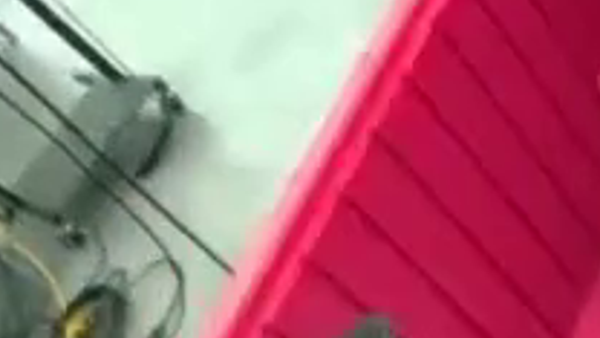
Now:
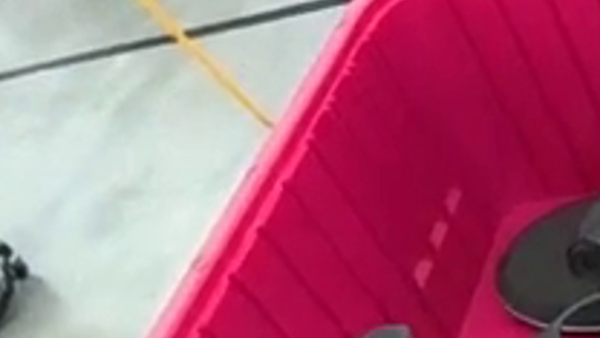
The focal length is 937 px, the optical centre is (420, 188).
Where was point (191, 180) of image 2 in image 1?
[339, 13]
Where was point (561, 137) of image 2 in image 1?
out of view
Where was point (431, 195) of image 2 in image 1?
out of view
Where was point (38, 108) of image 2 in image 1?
out of view
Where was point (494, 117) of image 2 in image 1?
out of view
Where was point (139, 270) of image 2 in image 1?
[291, 104]
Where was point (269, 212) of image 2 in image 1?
[444, 5]
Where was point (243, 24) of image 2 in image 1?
out of view
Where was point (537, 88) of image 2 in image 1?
out of view
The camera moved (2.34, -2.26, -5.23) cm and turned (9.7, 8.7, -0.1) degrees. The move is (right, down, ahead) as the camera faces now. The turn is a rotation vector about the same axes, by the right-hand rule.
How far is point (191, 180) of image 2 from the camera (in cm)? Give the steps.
Match in image 1: (339, 13)
Lens distortion: small
Corrected for the turn = (339, 13) rotated by (-9.7, -8.7, 0.1) degrees = (195, 171)
Disparity in y = 171 - 180 = -9 px, too small to triangulate
Estimated depth ≈ 266.9 cm
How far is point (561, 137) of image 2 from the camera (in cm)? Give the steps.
Match in image 1: out of view, so can't triangulate
Estimated depth ≈ 62.8 cm
